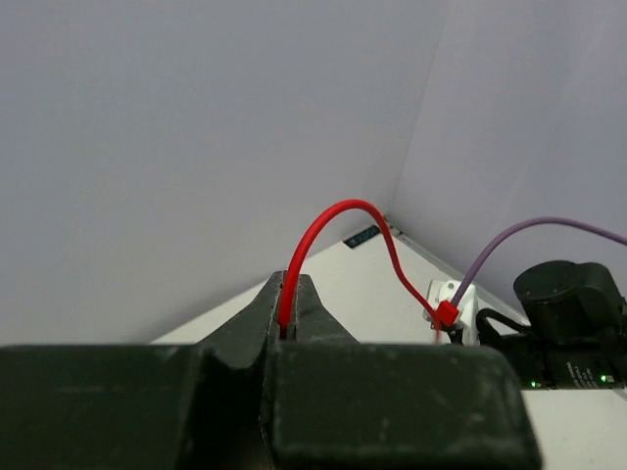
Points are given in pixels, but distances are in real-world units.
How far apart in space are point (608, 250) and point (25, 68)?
32.81 inches

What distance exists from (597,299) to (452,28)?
0.578 metres

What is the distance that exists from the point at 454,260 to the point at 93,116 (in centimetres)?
75.7

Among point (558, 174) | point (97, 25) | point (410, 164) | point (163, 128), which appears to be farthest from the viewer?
point (410, 164)

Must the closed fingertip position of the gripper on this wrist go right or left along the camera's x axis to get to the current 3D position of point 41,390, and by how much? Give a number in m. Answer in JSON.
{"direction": "left", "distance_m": 0.017}

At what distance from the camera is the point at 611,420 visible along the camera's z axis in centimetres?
60.8

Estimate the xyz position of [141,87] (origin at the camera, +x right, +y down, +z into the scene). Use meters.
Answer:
(-0.184, -0.169, 0.428)

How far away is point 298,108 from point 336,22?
0.131m

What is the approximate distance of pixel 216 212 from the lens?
604 millimetres

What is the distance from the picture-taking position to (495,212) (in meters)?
0.761

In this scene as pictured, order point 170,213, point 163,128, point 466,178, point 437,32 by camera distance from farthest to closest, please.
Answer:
point 466,178 → point 437,32 → point 170,213 → point 163,128

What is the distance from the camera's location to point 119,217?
0.498 meters

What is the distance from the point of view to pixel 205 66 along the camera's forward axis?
0.461 metres

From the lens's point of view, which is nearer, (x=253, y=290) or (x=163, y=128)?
(x=163, y=128)

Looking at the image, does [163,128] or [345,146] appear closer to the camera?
[163,128]

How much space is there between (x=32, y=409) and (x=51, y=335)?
0.610 meters

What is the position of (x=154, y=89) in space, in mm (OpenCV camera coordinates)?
(-174, -171, 438)

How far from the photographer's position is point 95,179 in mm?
451

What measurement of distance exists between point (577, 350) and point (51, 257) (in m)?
0.570

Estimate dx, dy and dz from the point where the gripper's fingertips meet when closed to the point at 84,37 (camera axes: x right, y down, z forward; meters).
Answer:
(-0.209, -0.212, 0.219)

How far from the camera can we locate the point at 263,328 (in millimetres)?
90

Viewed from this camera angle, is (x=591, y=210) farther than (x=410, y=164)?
No

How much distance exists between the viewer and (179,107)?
0.470 metres

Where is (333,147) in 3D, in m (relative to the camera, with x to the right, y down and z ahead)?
(0.050, -0.166, 0.699)

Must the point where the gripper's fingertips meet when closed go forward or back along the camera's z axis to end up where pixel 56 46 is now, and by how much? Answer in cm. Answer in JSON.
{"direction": "forward", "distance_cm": 20.8}

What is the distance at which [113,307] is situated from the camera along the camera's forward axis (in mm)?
575

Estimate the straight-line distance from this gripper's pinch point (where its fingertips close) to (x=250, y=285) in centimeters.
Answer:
63.0
